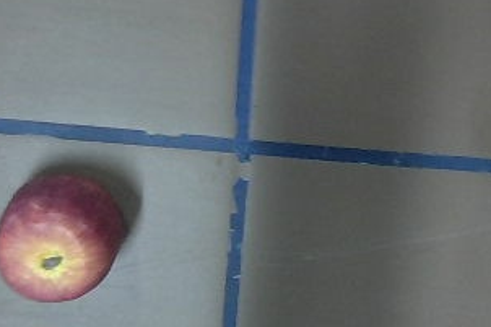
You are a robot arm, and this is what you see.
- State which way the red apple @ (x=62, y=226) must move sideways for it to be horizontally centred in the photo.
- right
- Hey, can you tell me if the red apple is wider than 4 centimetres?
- yes
